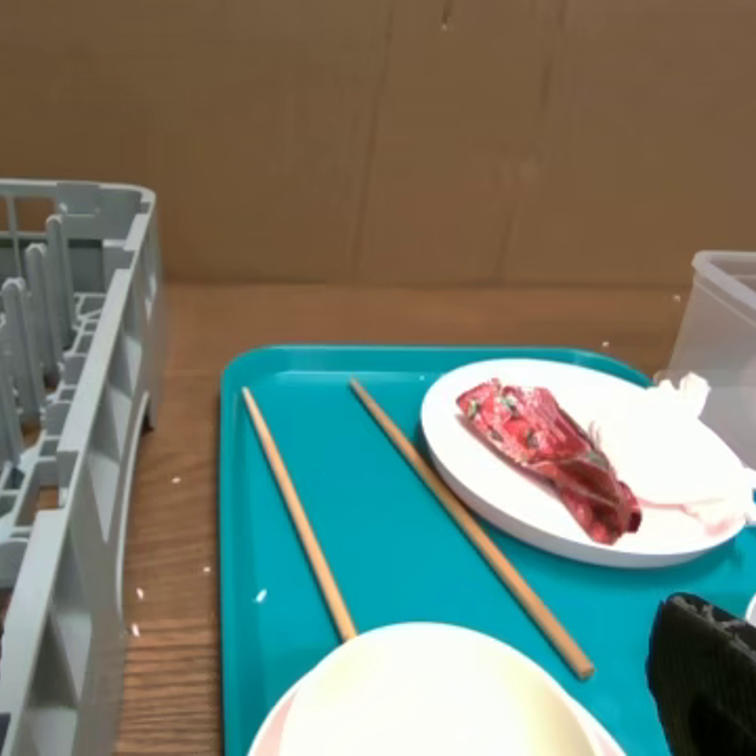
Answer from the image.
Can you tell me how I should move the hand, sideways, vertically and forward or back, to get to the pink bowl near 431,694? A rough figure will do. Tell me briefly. 4 cm to the right, 12 cm down and 9 cm forward, relative to the hand.
